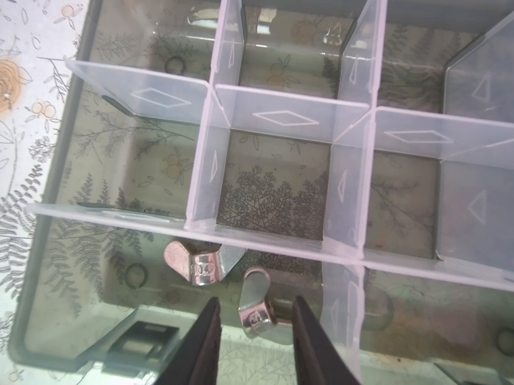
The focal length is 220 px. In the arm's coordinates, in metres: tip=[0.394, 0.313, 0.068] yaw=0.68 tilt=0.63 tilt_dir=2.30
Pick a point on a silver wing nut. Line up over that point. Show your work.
Silver wing nut: at (257, 313)
Spot straight below the gripper: (255, 291)
Error right in the image ≈ 0.000 m
Error up in the image ≈ -0.011 m
Image right, in the arm's axes = (cos(yaw), sin(yaw)) = (cos(0.68), sin(0.68)) = (0.778, 0.629)
Image up, in the arm's axes = (-sin(yaw), cos(yaw)) = (-0.629, 0.778)
Move = error right * image right + error up * image up = 0.000 * (0.778, 0.629) + (-0.011) * (-0.629, 0.778) = (0.007, -0.009) m
Goal = tip + move = (0.394, 0.313) + (0.007, -0.009) = (0.401, 0.304) m
Length of the move = sqrt(0.007^2 + (-0.009)^2) = 0.011 m
Lined up before the move (within 0.02 m)? 0.011 < 0.02, so yes
